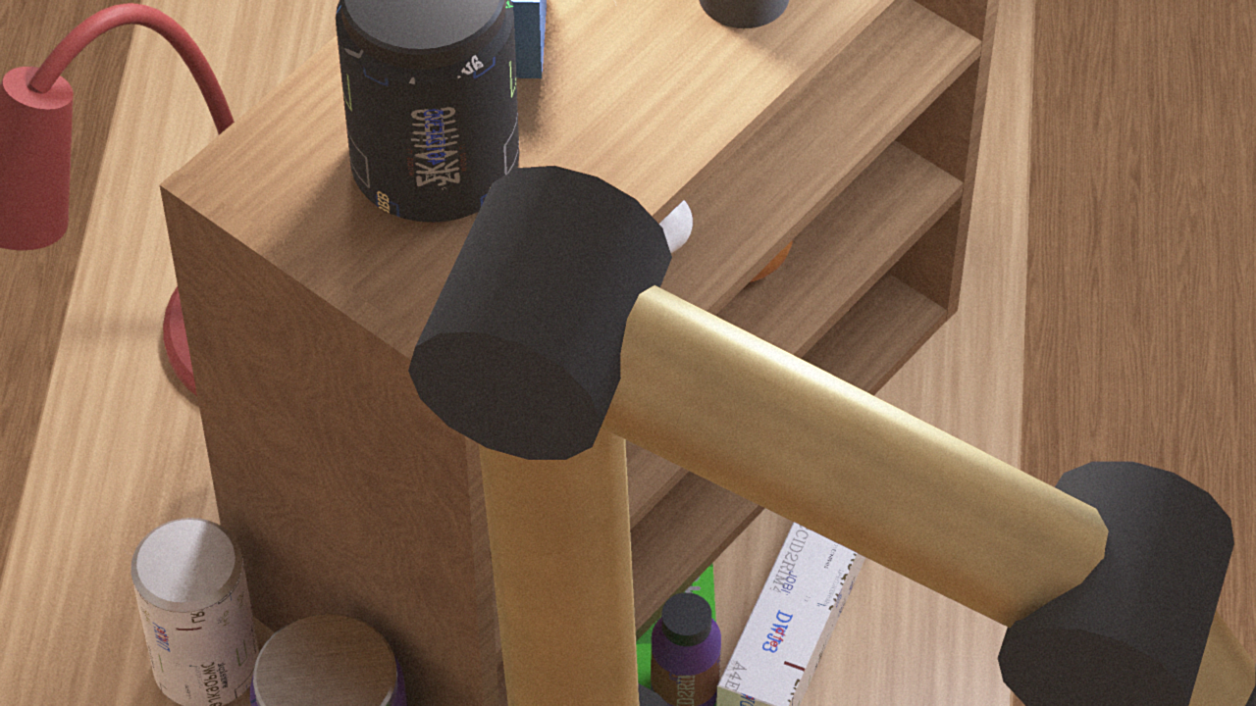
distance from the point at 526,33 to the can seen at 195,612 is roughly 0.42 m
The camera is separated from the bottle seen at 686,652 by 2.01 m.
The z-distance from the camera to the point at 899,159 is 2.13 m.
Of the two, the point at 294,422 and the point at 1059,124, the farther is the point at 1059,124.
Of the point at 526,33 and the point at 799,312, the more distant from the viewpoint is the point at 799,312.
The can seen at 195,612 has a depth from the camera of 1.97 m.
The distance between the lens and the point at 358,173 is 1.75 m.
